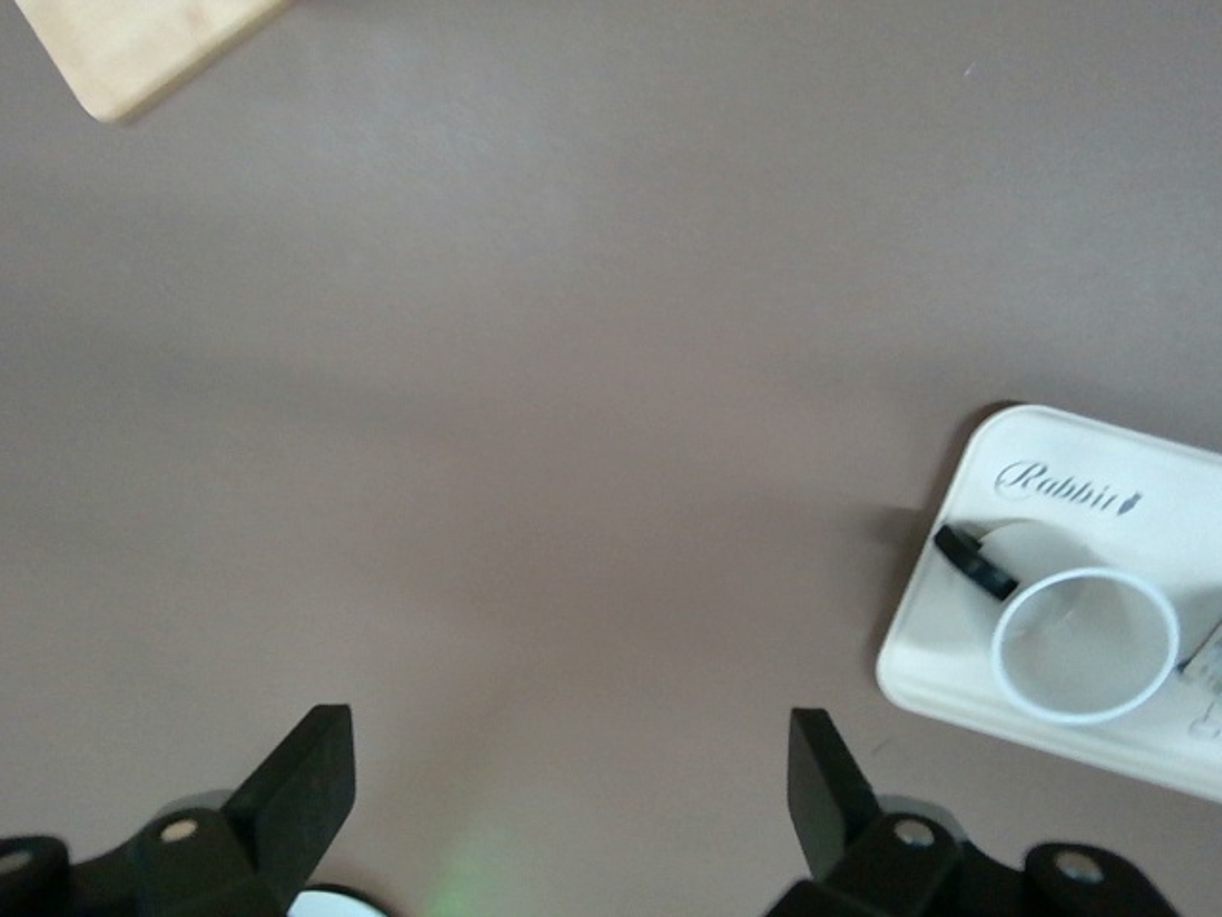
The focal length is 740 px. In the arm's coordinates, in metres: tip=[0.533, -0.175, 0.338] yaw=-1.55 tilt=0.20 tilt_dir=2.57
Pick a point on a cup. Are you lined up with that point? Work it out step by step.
Cup: pixel (1083, 644)
Where the gripper would land: (657, 432)
Offset right in the image ≈ 0.266 m
Offset up in the image ≈ -0.128 m
Image right, in the arm's axes = (cos(yaw), sin(yaw)) = (cos(-1.55), sin(-1.55)) = (0.021, -1.000)
Image up, in the arm's axes = (-sin(yaw), cos(yaw)) = (1.000, 0.021)
Move = offset right * image right + offset up * image up = 0.266 * (0.021, -1.000) + (-0.128) * (1.000, 0.021) = (-0.122, -0.269) m
New position = tip + move = (0.533, -0.175) + (-0.122, -0.269) = (0.411, -0.444) m
Distance to move = sqrt((-0.122)^2 + (-0.269)^2) = 0.295 m
Lined up (within 0.02 m)? 0.295 >= 0.02, so no
